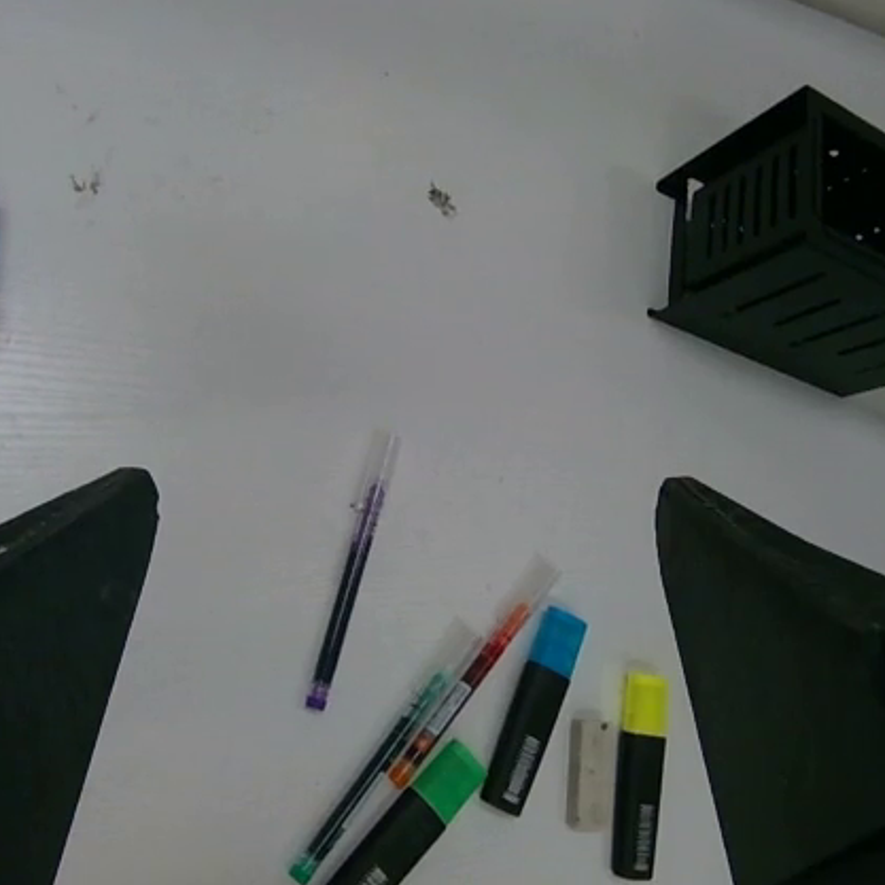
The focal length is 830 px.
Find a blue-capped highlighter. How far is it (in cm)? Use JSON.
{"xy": [550, 667], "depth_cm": 43.6}
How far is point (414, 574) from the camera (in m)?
0.430
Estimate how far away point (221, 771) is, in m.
0.366
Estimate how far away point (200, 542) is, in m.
0.386
